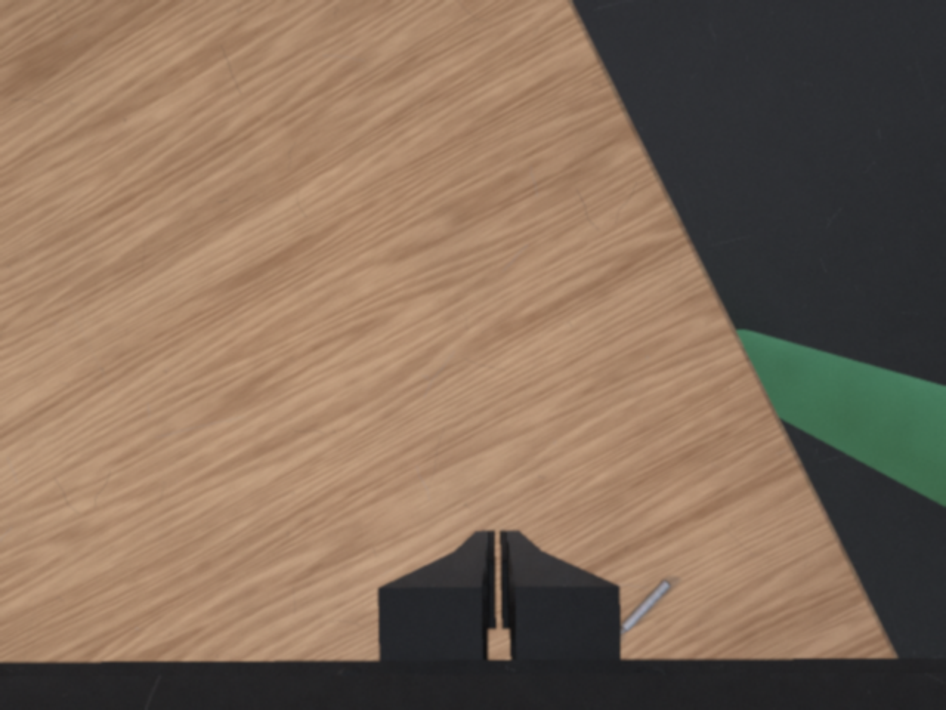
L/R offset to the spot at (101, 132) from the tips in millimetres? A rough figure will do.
left: 145 millimetres
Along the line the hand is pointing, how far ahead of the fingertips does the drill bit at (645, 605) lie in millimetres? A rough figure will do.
128 millimetres
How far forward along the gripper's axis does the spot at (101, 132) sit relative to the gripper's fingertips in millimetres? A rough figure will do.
103 millimetres
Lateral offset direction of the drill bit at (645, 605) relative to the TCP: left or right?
right
